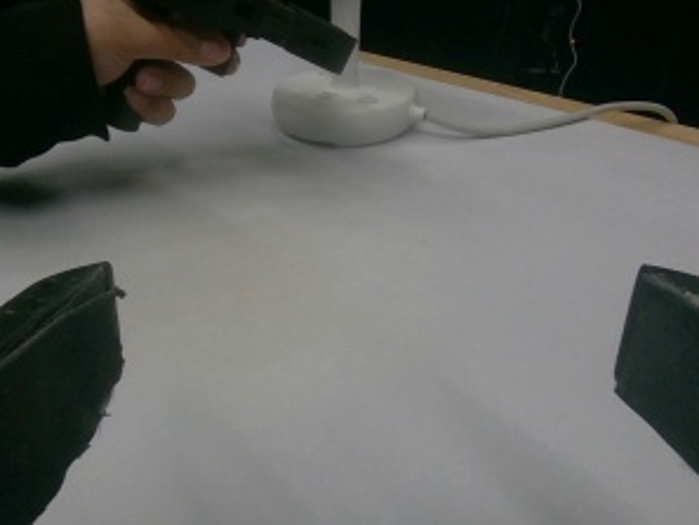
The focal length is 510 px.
(1) What's the camera's distance to point [575, 236]?
[1] 14 cm [2] 29 cm [3] 58 cm
Solution: 2
(2) Give the depth of point [285, 156] relative to the camera.
[1] 24 cm [2] 15 cm [3] 37 cm
Solution: 3
(3) For my depth test, please say which of point [264, 450] and point [410, 180] is the farther object.
[1] point [410, 180] [2] point [264, 450]
Solution: 1
(4) Tell me the distance from the viewpoint to point [333, 406].
[1] 82 cm [2] 19 cm [3] 40 cm [4] 9 cm
Solution: 2
(5) Would you say point [391, 413] or point [342, 149] is farther from the camera?
[1] point [342, 149] [2] point [391, 413]
Solution: 1
(6) Estimate the distance that separates point [410, 180] and point [391, 413].
[1] 19 cm [2] 37 cm [3] 10 cm
Solution: 1
(7) Give the 3D distance separating point [285, 156] and point [342, 149]. A rough figure will do.
Solution: 4 cm
(8) what's the real distance point [264, 450] to point [575, 236]
[1] 21 cm [2] 38 cm
Solution: 1
